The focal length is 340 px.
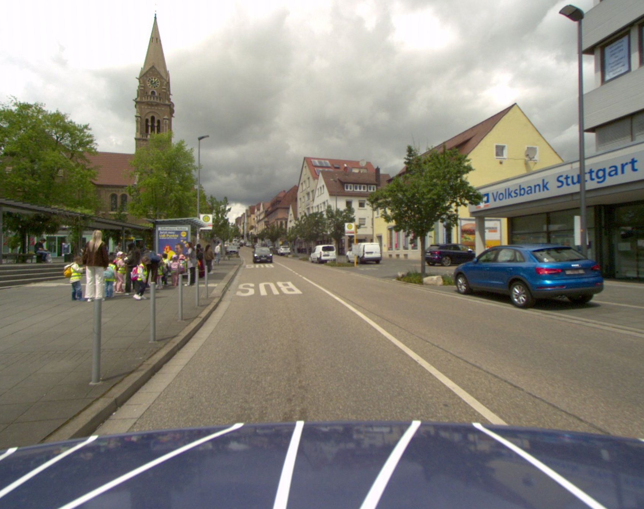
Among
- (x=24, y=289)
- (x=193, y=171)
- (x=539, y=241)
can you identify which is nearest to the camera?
(x=24, y=289)

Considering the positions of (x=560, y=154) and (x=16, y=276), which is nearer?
(x=16, y=276)

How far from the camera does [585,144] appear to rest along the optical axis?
1017 centimetres

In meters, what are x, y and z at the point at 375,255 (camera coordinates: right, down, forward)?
(4.28, 0.10, 28.90)

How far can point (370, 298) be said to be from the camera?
37.9 ft

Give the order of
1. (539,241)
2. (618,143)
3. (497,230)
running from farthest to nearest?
(497,230)
(539,241)
(618,143)

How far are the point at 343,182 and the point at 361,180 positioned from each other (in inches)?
107

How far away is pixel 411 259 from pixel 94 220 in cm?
2752

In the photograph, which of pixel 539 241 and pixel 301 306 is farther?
pixel 539 241

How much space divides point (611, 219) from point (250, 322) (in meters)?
15.6

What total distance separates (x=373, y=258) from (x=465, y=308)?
18.8 metres

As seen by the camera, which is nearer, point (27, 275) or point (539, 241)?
point (27, 275)

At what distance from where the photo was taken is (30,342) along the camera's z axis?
546cm

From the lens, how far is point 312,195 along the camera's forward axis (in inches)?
2371

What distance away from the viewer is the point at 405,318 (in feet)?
27.3

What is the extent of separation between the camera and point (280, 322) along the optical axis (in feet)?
25.8

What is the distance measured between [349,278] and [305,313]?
9.82 m

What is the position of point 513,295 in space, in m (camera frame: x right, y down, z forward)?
(4.98, 1.08, 9.40)

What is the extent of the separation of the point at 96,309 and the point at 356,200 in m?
44.6

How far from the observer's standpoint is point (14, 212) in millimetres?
15120

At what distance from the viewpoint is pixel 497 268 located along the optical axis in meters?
9.89

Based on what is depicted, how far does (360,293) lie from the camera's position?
12626 mm

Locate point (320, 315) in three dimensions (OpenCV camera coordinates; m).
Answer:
(-0.08, 1.53, 8.58)
